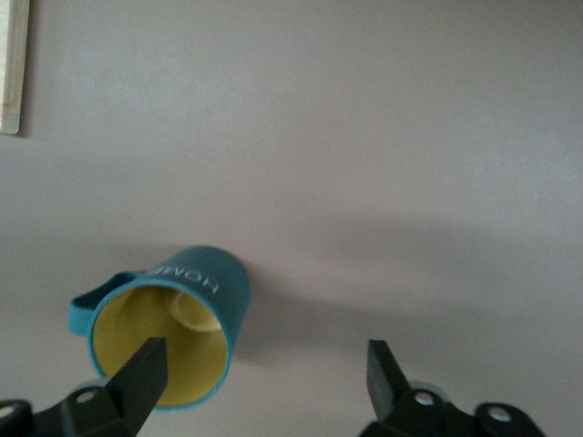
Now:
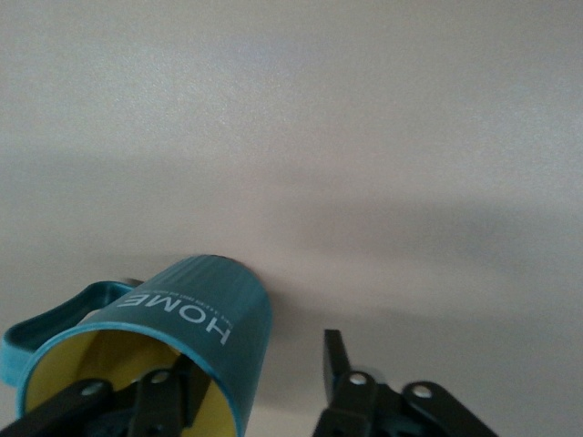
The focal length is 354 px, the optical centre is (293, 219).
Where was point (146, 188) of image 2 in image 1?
[160, 195]
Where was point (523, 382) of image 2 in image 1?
[426, 345]
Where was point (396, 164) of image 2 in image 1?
[342, 187]
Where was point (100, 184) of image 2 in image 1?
[126, 190]
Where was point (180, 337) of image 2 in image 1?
[195, 291]
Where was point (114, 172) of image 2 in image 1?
[137, 182]
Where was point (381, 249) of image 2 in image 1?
[329, 247]
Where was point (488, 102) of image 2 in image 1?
[405, 148]
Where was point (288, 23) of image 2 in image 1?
[270, 85]
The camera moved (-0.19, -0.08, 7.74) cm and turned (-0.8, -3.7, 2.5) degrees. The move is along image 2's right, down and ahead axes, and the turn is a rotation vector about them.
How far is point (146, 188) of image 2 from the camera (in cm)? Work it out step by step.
Match in image 1: (160, 195)
Lens distortion: small
Without the rotation = (160, 195) rotated by (0.8, 3.7, -2.5) degrees = (184, 196)
Parallax in x = 184 − 146 = 38 px
Pixels from centre = 184 − 293 = -109 px
Depth = (focal length × move right − pixels from centre × move ahead) / parallax = (354 × (-0.19) − (-109) × 7.74) / 38 = (-67.26 − (-843.66)) / 38 = 776.4 / 38 = 20.4 cm
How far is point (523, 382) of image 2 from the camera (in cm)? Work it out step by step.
Match in image 1: (426, 345)
Lens distortion: small
Without the rotation = (426, 345) rotated by (0.8, 3.7, -2.5) degrees = (458, 336)
Parallax in x = 458 − 523 = -65 px
Pixels from centre = 458 − 293 = 165 px
Depth = (focal length × move right − pixels from centre × move ahead) / parallax = (354 × (-0.19) − 165 × 7.74) / (-65) = (-67.26 − 1277.1) / (-65) = -1344.36 / (-65) = 20.7 cm
